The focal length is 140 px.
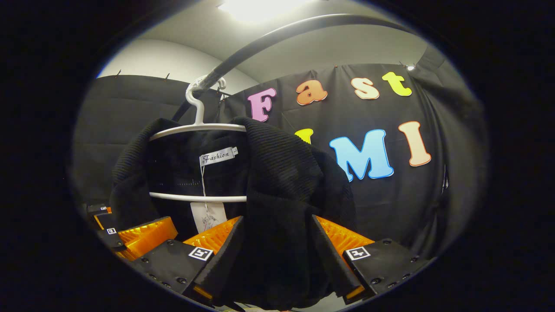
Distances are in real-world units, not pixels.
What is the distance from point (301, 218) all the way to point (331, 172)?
2.91 inches

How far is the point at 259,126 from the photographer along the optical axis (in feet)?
0.517

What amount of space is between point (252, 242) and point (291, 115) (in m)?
0.916

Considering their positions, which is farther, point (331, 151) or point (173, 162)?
point (331, 151)

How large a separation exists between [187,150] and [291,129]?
791 millimetres

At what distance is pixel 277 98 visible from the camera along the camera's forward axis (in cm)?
100.3

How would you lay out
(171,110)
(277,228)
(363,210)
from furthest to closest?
(171,110)
(363,210)
(277,228)

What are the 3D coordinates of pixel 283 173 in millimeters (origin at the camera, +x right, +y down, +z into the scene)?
(5, 17, 148)

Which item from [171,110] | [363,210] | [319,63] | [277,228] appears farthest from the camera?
[319,63]

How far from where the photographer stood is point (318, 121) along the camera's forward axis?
0.819m

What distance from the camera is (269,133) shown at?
0.158 m

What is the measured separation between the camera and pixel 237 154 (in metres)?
0.166

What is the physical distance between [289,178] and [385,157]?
726 mm

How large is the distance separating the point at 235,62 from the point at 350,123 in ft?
2.547

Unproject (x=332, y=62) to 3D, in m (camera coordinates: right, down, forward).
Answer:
(0.956, -1.968, 1.759)

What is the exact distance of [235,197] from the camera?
0.149 m

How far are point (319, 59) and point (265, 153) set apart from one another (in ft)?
8.548

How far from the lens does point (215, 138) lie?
172 millimetres

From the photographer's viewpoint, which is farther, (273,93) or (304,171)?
(273,93)

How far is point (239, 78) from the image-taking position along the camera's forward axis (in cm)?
198.5

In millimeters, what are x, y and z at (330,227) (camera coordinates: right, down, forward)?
(48, 72, 108)

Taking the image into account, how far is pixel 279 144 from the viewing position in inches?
6.16
